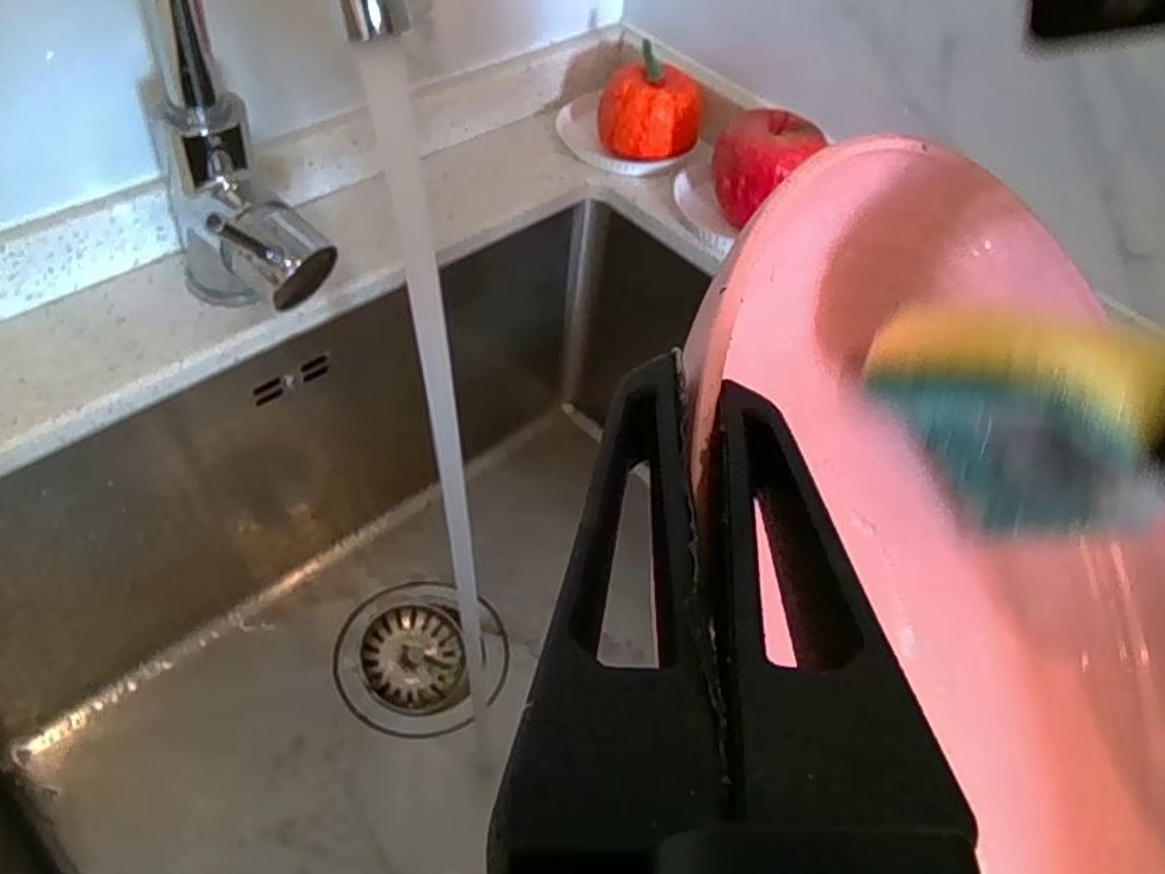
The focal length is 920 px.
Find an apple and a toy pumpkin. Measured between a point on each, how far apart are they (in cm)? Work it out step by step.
Apple: at (758, 158), depth ≈ 58.6 cm
Toy pumpkin: at (649, 110), depth ≈ 64.5 cm
Offset in the image plane ≈ 8.4 cm
Depth offset = 64.5 - 58.6 = 5.9 cm
Total distance = √(offset in the image plane² + depth offset²) = √(8.4² + 5.9²) = 10.3 cm
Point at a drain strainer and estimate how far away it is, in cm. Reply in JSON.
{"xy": [415, 658], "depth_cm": 66.8}
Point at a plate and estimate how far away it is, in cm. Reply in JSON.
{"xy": [1035, 732], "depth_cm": 21.8}
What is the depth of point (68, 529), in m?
0.51
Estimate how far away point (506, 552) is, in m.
0.73
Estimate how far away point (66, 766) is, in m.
0.59
